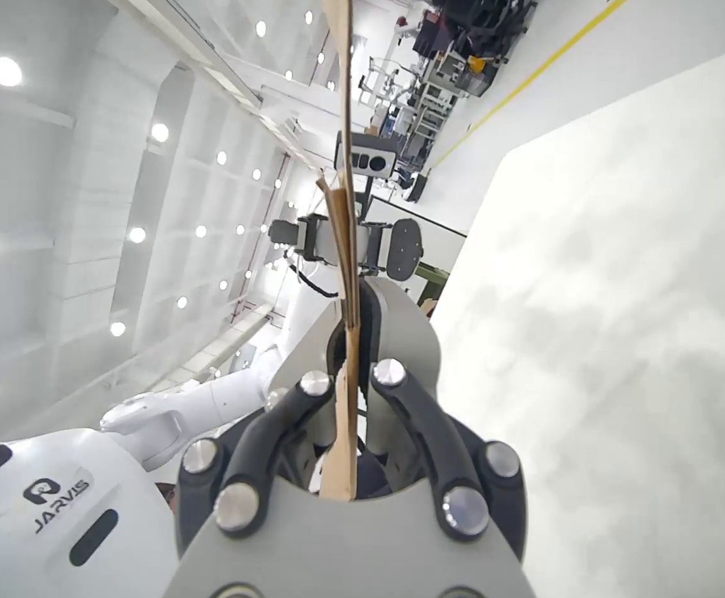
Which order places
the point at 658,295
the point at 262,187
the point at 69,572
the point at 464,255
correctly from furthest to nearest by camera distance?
the point at 262,187 → the point at 464,255 → the point at 69,572 → the point at 658,295

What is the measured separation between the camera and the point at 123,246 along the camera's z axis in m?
4.547

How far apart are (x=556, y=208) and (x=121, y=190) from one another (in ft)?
17.918

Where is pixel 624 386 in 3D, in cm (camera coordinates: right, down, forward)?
(20.2, 6.7, 22.0)

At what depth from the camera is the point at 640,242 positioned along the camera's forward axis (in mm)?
244

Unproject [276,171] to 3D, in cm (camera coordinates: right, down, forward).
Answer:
(-212.8, -312.5, 717.9)

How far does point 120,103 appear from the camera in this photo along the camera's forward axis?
3.584 metres

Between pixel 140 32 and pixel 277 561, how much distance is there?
5.468 m

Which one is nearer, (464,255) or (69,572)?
(69,572)

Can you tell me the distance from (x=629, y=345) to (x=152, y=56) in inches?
220.50

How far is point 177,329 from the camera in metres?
6.058

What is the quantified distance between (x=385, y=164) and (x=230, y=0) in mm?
5705

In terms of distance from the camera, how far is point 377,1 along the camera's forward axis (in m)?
5.462

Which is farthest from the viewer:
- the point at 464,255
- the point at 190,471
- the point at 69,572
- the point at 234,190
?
the point at 234,190

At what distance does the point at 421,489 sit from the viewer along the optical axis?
62mm

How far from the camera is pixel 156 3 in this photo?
2.745 metres

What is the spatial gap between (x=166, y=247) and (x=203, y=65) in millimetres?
2862

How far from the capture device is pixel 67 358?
403.4 centimetres

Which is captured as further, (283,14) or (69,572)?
(283,14)

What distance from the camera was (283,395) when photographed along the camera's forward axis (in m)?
0.084

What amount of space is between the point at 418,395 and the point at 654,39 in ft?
6.341

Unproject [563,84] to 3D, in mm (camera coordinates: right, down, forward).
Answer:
(1243, -1333, 1726)

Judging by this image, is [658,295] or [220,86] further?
[220,86]
